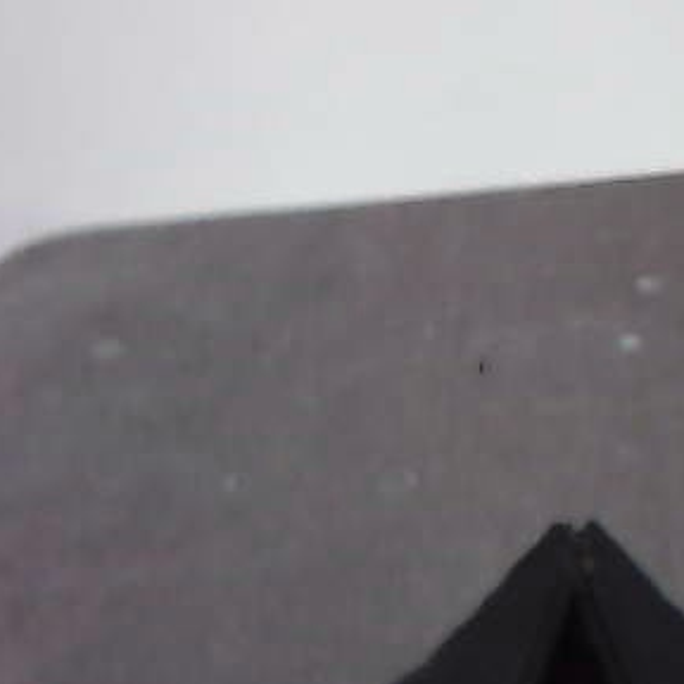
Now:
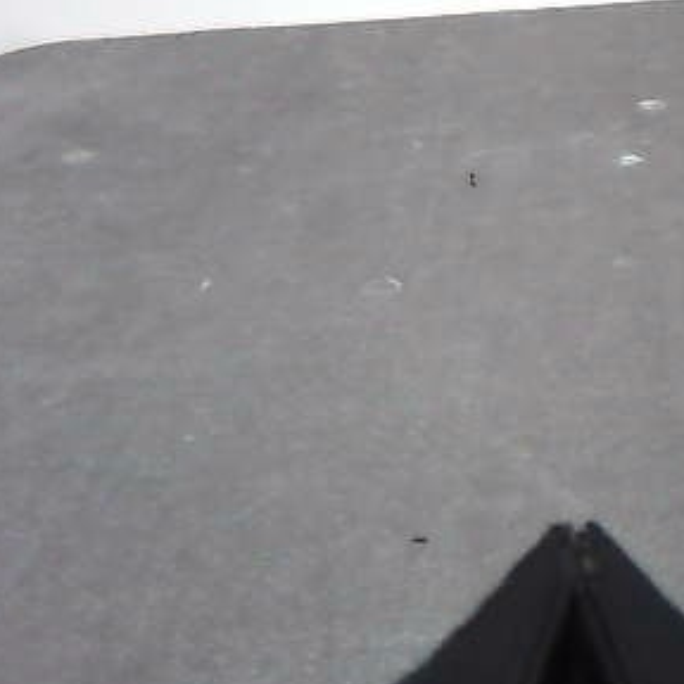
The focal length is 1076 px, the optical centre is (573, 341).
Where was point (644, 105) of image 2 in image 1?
[643, 286]
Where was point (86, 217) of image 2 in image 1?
[117, 413]
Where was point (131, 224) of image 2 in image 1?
[160, 420]
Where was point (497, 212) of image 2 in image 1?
[506, 401]
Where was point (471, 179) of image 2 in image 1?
[481, 366]
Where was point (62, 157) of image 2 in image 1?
[94, 350]
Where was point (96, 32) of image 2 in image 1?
[124, 218]
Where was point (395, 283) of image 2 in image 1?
[411, 478]
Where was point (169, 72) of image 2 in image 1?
[193, 257]
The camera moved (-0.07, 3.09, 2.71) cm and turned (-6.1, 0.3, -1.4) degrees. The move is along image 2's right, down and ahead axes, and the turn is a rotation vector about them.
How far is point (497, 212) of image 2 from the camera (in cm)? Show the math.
Same point in image 1: (506, 401)
Lens distortion: small
With the camera's turn undone = (506, 401) rotated by (6.1, -0.3, 1.4) degrees = (500, 285)
Disparity in y = 285 - 212 = 73 px
Pixels from centre = 285 - 341 = -56 px
Depth = (focal length * move down - pixels from centre * move ahead) / disparity = (1076 * 3.09 - (-56) * 2.71) / 73 = (3324.84 - (-151.76)) / 73 = 3476.6 / 73 = 47.6 cm
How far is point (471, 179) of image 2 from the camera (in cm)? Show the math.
Same point in image 1: (481, 366)
Lens distortion: small
With the camera's turn undone = (481, 366) rotated by (6.1, -0.3, 1.4) degrees = (476, 249)
Disparity in y = 249 - 179 = 70 px
Pixels from centre = 249 - 341 = -92 px
Depth = (focal length * move down - pixels from centre * move ahead) / disparity = (1076 * 3.09 - (-92) * 2.71) / 70 = (3324.84 - (-249.32)) / 70 = 3574.16 / 70 = 51.1 cm
